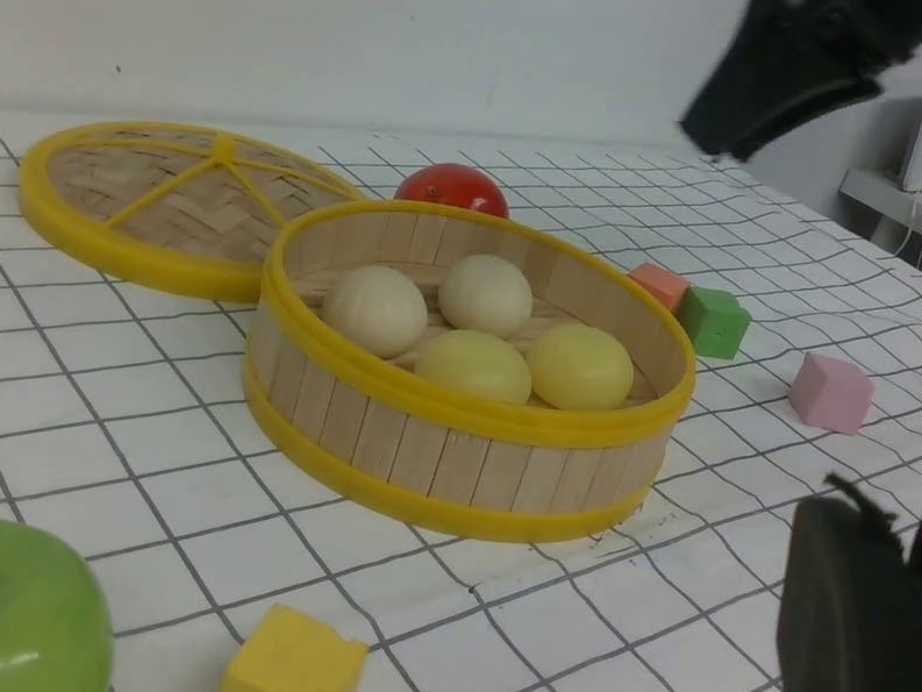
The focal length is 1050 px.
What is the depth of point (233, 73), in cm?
81.7
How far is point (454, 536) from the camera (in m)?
0.453
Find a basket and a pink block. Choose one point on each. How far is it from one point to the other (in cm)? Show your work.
Basket: pixel (478, 468), depth ≈ 43.7 cm
Pink block: pixel (829, 389), depth ≈ 63.1 cm
Gap across the image ≈ 21.1 cm
Depth gap = 63.1 - 43.7 = 19.4 cm
Total distance = √(gap across the image² + depth gap²) = √(21.1² + 19.4²) = 28.7 cm
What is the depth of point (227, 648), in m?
0.359
